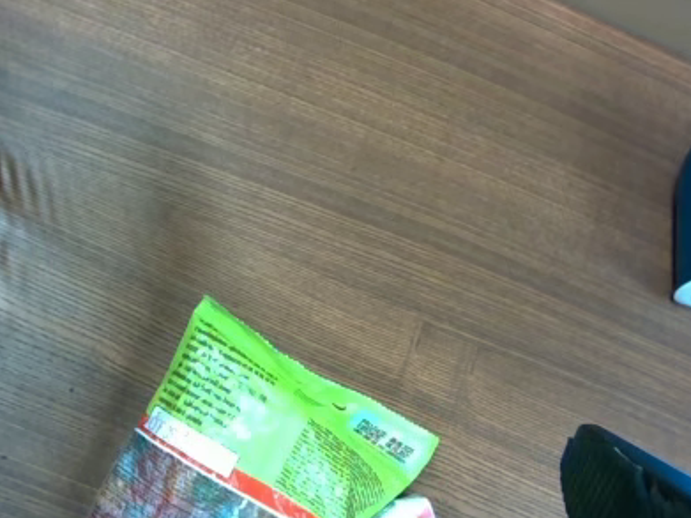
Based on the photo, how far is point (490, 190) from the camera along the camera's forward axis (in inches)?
15.47

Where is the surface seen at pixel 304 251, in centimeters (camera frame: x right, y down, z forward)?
(-2.6, -0.4, 34.6)

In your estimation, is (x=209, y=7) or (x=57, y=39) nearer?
(x=57, y=39)

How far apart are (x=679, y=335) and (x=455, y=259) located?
0.16 meters

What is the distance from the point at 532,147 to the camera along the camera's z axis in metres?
0.41

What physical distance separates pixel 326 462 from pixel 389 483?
0.04 metres

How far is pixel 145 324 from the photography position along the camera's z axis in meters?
0.31

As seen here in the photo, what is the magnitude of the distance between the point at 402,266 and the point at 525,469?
0.445 ft

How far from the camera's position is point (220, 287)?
0.33 metres

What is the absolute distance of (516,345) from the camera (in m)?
0.36

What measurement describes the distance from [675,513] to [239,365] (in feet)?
0.75

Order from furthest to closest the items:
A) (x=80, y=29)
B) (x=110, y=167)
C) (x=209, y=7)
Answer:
1. (x=209, y=7)
2. (x=80, y=29)
3. (x=110, y=167)

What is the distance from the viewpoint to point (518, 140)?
1.349 feet

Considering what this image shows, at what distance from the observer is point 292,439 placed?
27.1 centimetres

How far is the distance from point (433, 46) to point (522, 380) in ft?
0.78

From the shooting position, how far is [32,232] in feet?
1.01

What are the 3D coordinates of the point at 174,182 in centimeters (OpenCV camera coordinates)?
(-10.4, -4.6, 33.8)

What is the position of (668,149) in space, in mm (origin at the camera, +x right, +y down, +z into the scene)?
(232, -80, 442)

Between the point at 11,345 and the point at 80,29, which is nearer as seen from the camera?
the point at 11,345

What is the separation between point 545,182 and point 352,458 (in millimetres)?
236

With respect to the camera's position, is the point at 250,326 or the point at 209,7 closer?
the point at 250,326

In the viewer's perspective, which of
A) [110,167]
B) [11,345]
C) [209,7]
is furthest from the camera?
[209,7]

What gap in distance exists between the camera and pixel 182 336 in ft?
1.02
